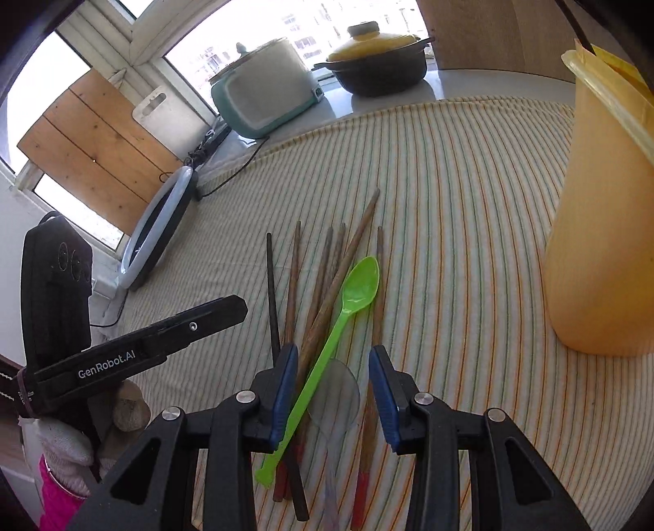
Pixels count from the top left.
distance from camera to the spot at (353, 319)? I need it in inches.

6.8 in.

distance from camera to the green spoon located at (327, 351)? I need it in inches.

6.1 in.

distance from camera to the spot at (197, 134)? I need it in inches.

21.3 in.

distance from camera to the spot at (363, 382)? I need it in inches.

5.9 in.

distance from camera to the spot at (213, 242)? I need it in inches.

11.3 in.

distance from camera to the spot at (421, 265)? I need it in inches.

6.6 in.

